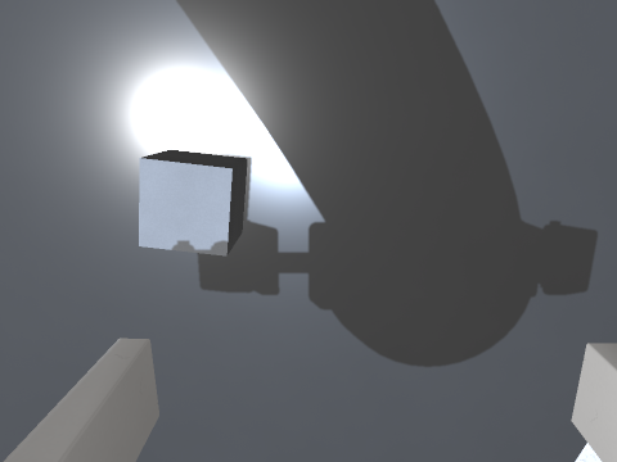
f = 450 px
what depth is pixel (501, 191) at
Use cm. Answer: 20.8 cm or so.
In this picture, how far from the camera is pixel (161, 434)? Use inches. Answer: 9.8 in from the camera.
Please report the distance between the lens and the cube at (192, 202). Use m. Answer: Roughly 0.177 m.
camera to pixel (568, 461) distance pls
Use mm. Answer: Around 247 mm.
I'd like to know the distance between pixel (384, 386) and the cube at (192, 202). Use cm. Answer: Straight line: 14.2 cm.
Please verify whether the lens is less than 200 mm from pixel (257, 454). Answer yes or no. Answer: no
